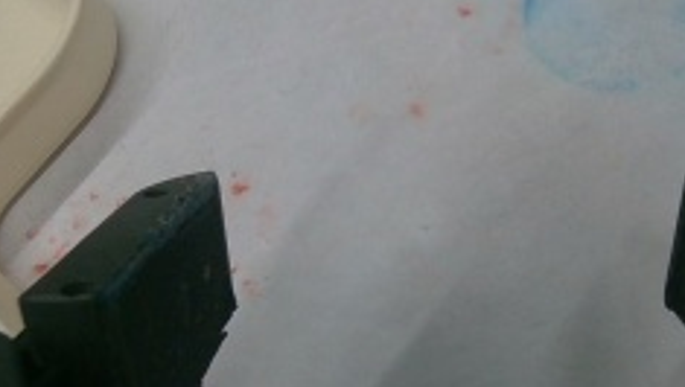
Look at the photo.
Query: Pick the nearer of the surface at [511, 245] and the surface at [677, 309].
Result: surface at [677, 309]
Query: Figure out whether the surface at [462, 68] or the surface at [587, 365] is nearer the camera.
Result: surface at [587, 365]
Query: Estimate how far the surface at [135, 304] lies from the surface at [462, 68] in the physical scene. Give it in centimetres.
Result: 9.8
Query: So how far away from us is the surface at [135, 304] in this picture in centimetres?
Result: 7.8
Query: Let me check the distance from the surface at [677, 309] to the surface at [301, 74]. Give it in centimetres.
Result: 10.6
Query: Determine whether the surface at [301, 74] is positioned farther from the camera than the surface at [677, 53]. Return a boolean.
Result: true
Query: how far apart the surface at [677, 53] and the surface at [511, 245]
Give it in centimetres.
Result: 5.6
